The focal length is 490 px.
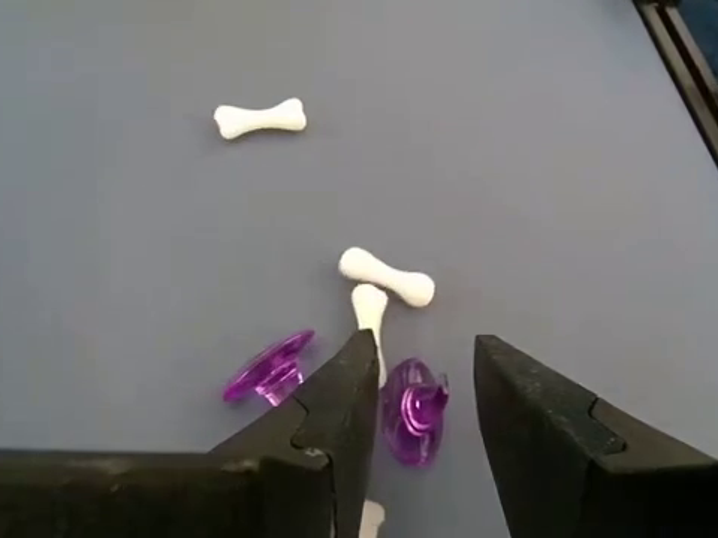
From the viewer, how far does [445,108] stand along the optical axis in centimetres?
15.7

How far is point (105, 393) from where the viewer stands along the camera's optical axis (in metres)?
0.103

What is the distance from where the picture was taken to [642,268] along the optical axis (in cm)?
14.7

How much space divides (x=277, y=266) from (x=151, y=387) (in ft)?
0.131

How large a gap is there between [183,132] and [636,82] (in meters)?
0.167

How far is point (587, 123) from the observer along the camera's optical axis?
16.9 cm

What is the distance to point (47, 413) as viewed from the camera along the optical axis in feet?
0.325

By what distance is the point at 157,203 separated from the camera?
123 mm

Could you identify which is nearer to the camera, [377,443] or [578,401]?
[578,401]

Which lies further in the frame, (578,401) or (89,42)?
(89,42)

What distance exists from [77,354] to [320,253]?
0.060 meters

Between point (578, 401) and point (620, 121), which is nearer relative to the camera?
point (578, 401)

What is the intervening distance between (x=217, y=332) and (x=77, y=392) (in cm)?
3.1

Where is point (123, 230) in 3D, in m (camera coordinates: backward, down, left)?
(-0.119, -0.009, 0.057)

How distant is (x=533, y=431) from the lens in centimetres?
7.2

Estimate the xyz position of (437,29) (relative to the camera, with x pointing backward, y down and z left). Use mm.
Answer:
(-173, -86, -28)

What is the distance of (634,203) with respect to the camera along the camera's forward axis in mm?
157

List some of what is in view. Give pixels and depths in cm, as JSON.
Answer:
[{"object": "purple trinket", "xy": [413, 410], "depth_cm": 10.9}]
